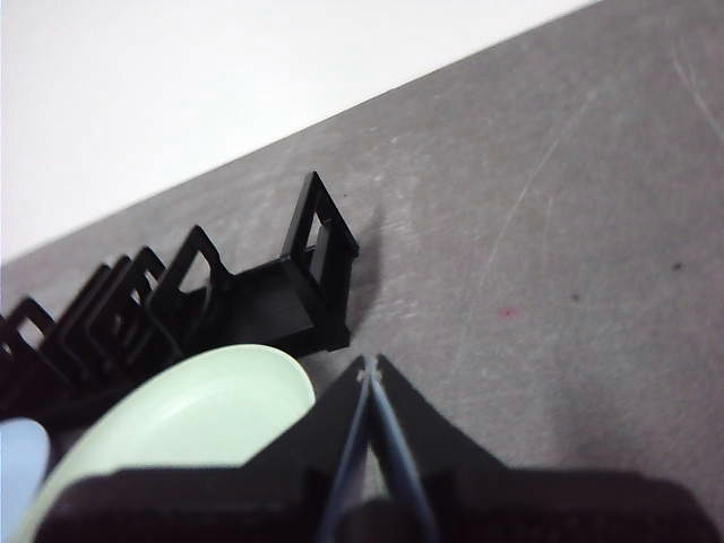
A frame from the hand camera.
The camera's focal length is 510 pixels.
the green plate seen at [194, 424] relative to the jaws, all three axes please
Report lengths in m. It's 0.106 m left, 0.124 m down and 0.147 m forward.
